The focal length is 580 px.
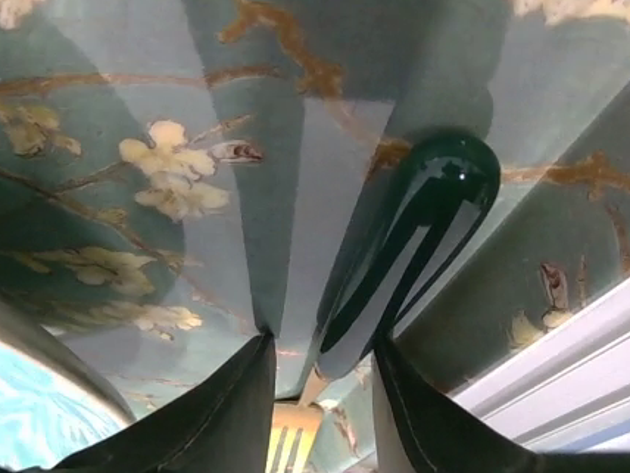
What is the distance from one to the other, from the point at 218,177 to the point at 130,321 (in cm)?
6.8

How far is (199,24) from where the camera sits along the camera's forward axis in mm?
71

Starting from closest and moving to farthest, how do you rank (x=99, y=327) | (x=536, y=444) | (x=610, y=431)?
(x=99, y=327)
(x=610, y=431)
(x=536, y=444)

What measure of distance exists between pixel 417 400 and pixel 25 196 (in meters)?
0.077

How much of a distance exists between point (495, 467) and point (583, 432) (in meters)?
0.166

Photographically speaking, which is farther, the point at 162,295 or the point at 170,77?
the point at 162,295

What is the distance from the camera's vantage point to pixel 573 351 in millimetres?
149

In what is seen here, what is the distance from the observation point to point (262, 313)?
13.6 cm

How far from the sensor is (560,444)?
21.7 cm

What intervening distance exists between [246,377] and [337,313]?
0.024 m

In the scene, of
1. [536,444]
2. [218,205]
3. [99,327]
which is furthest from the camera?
[536,444]

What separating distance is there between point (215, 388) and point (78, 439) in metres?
0.087

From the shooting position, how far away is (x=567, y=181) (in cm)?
8.4

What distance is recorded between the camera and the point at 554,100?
0.074 m

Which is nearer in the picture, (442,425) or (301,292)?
(442,425)

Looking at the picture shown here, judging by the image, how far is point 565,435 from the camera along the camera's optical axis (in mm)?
208

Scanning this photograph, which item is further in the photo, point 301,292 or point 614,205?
point 301,292

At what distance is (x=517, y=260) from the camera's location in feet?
0.319

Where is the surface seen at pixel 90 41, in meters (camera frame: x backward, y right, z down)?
(-0.075, -0.028, -0.024)

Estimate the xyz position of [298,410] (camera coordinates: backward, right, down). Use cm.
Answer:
(-19.7, -0.6, 6.0)

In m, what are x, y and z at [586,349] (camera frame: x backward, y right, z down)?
(-0.147, 0.072, 0.030)

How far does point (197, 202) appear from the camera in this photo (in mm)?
102

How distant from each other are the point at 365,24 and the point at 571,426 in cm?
18.3
